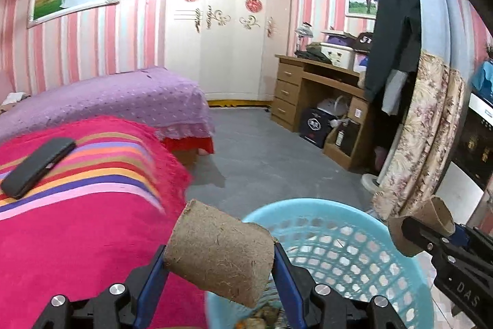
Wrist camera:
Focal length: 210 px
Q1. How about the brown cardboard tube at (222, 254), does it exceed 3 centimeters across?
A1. yes

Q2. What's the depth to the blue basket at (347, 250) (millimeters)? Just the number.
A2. 252

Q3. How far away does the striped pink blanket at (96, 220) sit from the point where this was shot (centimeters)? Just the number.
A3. 18.4

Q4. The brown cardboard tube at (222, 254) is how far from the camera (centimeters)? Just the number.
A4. 10.4

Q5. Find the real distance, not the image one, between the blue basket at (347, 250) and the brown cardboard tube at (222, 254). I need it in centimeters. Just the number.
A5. 23.7

